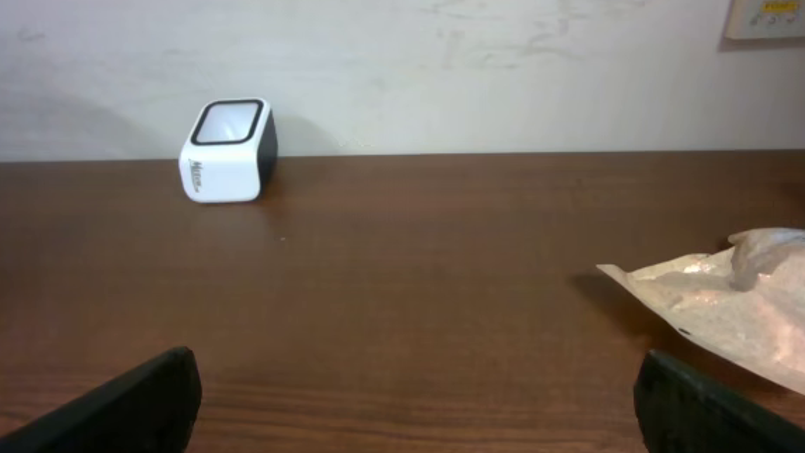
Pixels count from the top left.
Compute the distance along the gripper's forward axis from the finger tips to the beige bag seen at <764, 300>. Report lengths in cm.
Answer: 17.5
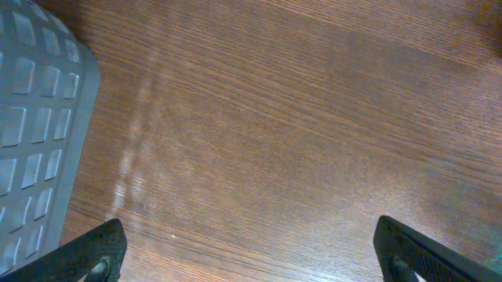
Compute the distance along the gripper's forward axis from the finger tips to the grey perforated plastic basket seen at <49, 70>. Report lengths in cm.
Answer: 11.7
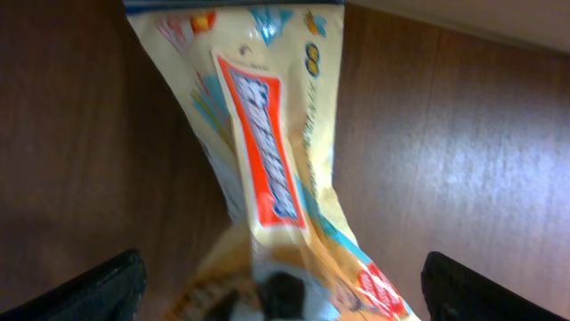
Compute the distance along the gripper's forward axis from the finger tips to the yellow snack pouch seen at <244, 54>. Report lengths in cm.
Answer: 7.2
